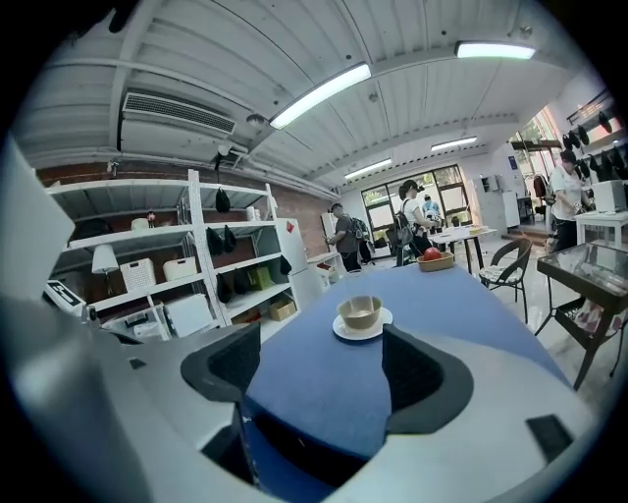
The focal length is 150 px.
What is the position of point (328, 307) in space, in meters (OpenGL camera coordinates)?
(0.043, -0.206, -0.526)

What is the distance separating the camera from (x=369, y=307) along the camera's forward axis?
0.333 meters

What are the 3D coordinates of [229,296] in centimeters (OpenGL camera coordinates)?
(-79.8, -40.3, -121.1)

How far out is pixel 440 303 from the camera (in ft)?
1.082

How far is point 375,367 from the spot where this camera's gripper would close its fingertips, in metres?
0.220

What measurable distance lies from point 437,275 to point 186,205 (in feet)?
7.739

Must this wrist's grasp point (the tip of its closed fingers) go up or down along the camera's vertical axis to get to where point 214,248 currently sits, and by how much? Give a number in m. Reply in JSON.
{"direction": "up", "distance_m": 0.089}

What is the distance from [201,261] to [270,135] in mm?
1893

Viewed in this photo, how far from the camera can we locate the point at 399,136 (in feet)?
8.164

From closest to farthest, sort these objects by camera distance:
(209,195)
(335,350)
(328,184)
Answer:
(335,350) → (209,195) → (328,184)

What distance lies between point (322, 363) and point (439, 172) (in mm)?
5894

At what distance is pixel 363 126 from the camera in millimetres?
2167

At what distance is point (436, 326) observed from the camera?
0.255m

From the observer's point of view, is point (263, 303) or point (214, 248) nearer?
point (214, 248)

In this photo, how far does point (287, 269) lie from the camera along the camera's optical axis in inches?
73.79

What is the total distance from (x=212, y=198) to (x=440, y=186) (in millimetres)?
5849

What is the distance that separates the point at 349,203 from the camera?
5.136 meters

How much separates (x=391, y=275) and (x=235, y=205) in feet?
7.138

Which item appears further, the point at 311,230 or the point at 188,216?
the point at 311,230

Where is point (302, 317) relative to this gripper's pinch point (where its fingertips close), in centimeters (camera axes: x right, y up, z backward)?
(-4.1, -17.8, -38.8)

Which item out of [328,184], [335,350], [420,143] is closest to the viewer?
[335,350]

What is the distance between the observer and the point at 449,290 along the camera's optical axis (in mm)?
367

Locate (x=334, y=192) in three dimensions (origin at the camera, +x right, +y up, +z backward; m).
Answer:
(0.640, 2.181, -5.136)

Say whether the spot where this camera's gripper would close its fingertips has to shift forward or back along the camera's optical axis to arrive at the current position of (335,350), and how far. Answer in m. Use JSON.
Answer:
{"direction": "forward", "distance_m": 0.189}

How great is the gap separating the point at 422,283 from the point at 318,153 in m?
3.235

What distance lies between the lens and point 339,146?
2.737 metres

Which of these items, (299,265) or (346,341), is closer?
(346,341)
